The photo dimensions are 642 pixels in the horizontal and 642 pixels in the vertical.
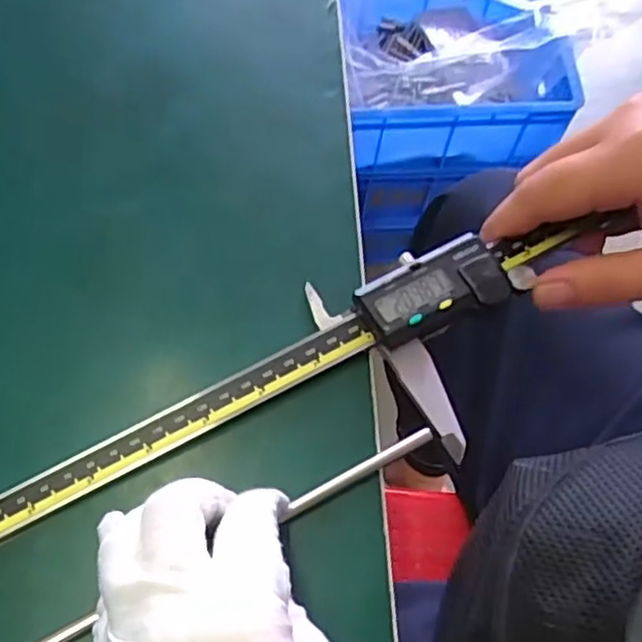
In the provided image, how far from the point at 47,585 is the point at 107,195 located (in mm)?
184

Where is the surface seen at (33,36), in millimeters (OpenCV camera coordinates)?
(-149, -140, 363)

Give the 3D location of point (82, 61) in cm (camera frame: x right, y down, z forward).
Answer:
(-12.2, -12.4, 35.5)

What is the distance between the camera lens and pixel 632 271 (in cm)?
28.8

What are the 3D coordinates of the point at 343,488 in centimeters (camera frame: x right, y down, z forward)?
(0.8, 6.6, 25.4)

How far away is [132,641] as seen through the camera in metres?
0.174

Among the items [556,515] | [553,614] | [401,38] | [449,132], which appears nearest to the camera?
[553,614]

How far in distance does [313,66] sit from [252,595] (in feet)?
0.907

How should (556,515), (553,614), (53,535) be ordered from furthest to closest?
(556,515) > (553,614) > (53,535)

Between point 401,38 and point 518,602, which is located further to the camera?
point 401,38

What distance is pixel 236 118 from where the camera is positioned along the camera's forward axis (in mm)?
355

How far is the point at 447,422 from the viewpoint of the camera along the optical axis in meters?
0.269

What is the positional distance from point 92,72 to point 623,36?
4.263 ft

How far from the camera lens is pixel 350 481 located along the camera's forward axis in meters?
0.256

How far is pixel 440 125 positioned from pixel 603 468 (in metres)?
0.670

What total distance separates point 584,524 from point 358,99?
31.23 inches

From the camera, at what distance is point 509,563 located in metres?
0.335

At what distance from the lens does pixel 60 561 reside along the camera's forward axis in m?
0.232

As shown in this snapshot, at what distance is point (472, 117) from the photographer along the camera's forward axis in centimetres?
96.2

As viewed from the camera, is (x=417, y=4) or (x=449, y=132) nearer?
(x=449, y=132)

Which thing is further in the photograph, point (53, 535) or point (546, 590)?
point (546, 590)

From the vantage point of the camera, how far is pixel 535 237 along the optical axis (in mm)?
314

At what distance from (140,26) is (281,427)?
0.236m
